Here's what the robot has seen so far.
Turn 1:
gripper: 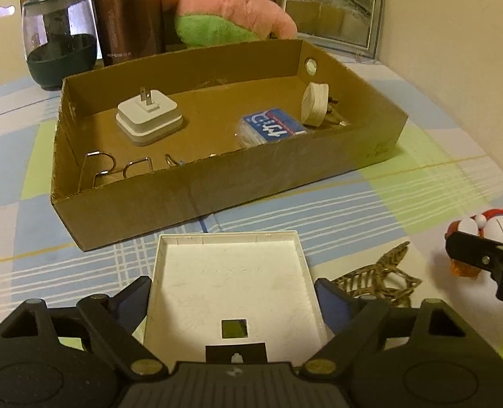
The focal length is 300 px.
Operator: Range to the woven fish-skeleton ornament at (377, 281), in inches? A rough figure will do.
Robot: Relative to the camera, the woven fish-skeleton ornament at (377, 281) sits at a depth of 8 inches.
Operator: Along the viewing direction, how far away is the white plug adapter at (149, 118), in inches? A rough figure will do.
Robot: The white plug adapter at (149, 118) lies at roughly 11 inches from the camera.
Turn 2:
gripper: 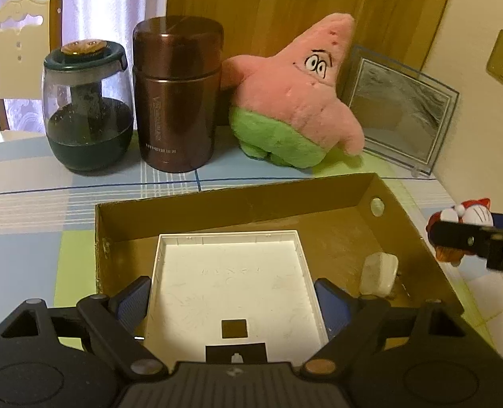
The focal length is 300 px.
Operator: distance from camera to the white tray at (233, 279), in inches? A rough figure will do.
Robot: The white tray at (233, 279) lies at roughly 6 inches from the camera.
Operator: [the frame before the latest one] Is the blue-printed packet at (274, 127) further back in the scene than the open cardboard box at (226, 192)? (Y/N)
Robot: Y.
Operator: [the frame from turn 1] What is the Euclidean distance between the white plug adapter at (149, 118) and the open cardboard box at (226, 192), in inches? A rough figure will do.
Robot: The straight-line distance between the white plug adapter at (149, 118) and the open cardboard box at (226, 192) is 5 inches.
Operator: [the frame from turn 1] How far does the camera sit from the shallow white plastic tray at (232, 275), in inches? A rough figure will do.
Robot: The shallow white plastic tray at (232, 275) lies at roughly 6 inches from the camera.
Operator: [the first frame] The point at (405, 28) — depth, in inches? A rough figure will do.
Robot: Looking through the camera, the point at (405, 28) is about 18 inches away.
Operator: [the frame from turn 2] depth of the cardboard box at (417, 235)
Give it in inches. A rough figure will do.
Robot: Seen from the camera, the cardboard box at (417, 235) lies at a depth of 12 inches.
